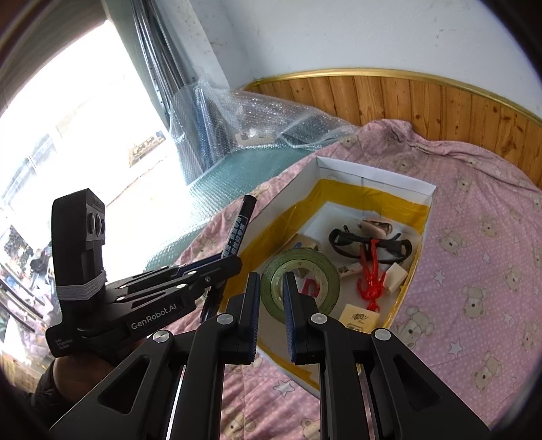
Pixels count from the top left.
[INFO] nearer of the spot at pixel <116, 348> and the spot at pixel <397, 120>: The spot at pixel <116, 348>
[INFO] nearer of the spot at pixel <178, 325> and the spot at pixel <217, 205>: The spot at pixel <178, 325>
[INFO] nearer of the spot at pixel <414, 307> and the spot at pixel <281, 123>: The spot at pixel <414, 307>
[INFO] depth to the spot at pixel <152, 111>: 83.8 centimeters
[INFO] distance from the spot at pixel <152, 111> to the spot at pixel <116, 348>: 111.4 centimeters
